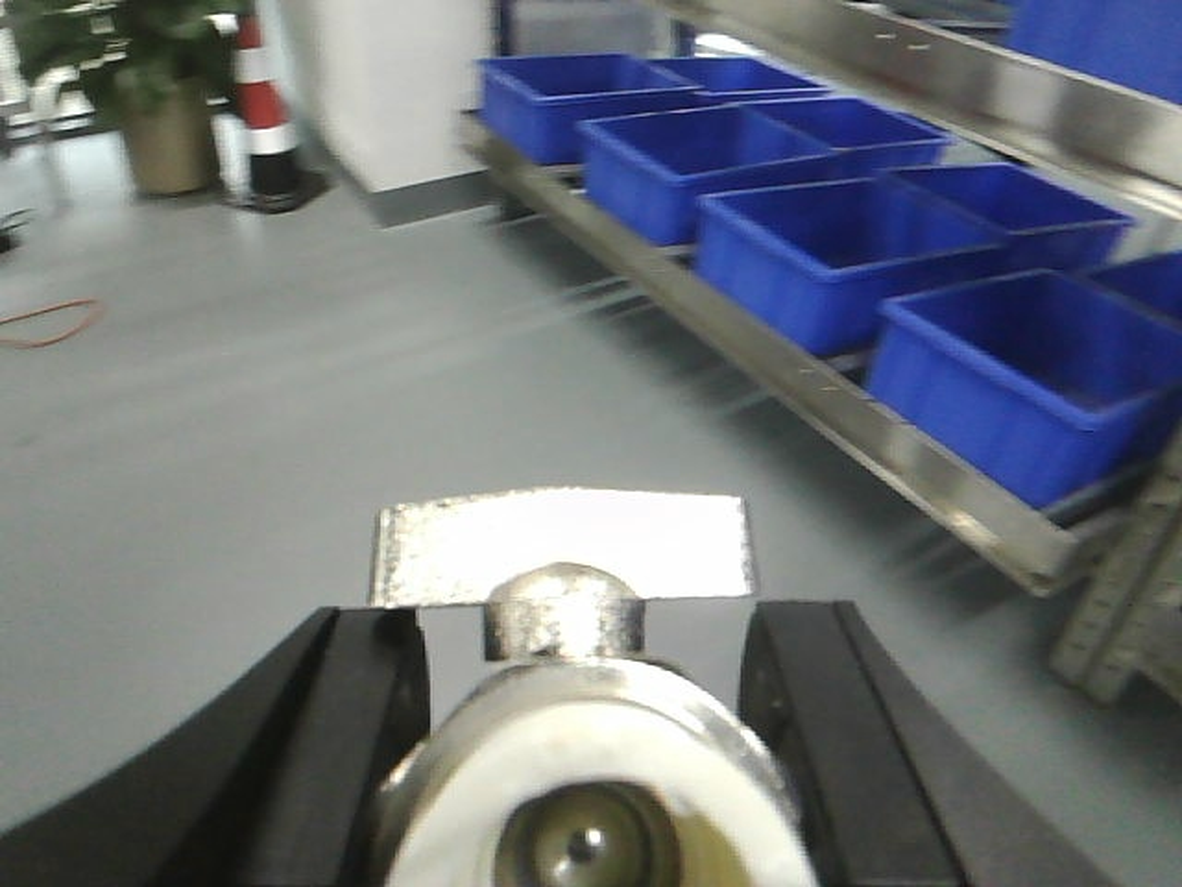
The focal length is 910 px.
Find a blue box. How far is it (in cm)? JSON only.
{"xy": [835, 235], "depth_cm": 184.5}
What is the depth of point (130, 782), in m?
0.084
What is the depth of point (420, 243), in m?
2.528
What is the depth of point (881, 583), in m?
1.609
